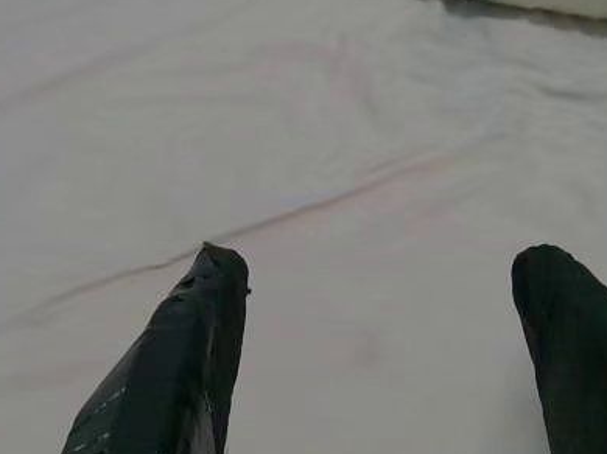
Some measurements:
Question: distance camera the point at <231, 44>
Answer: 61.8 cm

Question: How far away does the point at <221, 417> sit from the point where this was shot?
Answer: 8.6 cm

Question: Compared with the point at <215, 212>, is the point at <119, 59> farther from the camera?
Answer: Yes

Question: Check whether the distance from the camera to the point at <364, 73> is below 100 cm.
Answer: Yes

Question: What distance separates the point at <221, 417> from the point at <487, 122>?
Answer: 48.0 cm

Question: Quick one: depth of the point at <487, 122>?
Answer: 52.3 cm

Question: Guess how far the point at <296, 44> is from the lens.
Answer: 60.8 cm

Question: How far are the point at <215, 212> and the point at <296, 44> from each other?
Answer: 21.3 cm

